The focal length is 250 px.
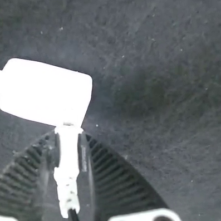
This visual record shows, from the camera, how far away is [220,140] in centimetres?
17.4

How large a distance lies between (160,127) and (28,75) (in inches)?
3.50

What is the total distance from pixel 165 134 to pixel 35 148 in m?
0.090

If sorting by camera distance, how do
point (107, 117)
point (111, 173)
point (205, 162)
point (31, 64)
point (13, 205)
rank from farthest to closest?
point (205, 162), point (107, 117), point (31, 64), point (111, 173), point (13, 205)

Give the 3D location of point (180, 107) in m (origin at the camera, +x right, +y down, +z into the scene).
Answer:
(0.042, -0.002, 0.158)

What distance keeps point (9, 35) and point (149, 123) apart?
0.325 ft

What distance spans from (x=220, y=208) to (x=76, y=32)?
182 millimetres

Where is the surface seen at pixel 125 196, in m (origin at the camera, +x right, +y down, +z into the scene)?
(0.005, 0.030, 0.090)

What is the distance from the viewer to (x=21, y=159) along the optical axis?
0.343 feet

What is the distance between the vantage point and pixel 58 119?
0.142m

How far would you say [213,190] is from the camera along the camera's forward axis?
0.204 metres

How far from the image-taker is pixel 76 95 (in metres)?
0.138

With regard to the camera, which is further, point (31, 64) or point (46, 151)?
point (31, 64)

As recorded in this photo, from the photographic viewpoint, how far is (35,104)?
0.140m

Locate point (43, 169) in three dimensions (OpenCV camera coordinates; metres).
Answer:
(-0.028, 0.025, 0.103)

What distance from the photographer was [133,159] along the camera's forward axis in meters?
0.184

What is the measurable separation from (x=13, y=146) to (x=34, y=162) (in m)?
0.082

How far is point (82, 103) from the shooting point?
0.459 feet

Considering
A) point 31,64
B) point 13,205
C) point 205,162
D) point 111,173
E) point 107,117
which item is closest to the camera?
point 13,205

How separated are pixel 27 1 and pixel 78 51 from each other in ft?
0.116

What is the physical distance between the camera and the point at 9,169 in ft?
0.319

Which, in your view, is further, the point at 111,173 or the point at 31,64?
the point at 31,64

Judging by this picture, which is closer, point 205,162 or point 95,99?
point 95,99
